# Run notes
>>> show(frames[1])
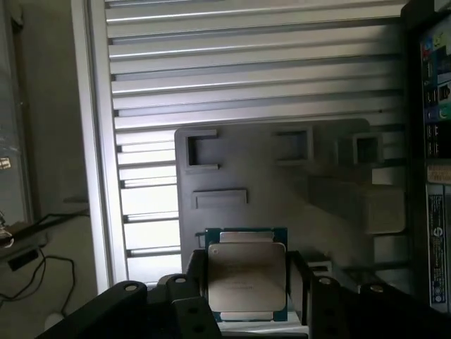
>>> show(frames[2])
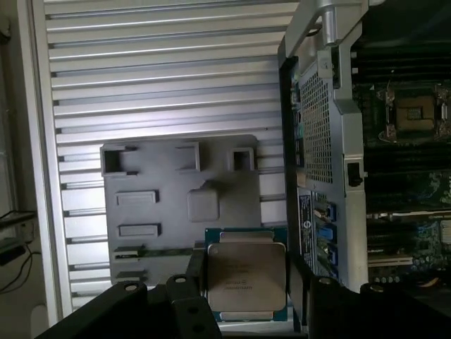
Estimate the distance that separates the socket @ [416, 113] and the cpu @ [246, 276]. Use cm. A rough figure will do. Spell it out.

Thirty-seven centimetres.

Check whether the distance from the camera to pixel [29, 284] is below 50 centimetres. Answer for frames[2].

Nope.

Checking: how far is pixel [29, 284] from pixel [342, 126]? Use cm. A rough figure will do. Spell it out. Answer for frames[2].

One hundred forty-nine centimetres.

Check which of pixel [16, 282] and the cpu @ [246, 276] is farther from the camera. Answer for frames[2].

Pixel [16, 282].

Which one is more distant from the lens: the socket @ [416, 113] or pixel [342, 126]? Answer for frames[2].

The socket @ [416, 113].

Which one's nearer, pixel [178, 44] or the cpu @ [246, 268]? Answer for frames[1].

The cpu @ [246, 268].

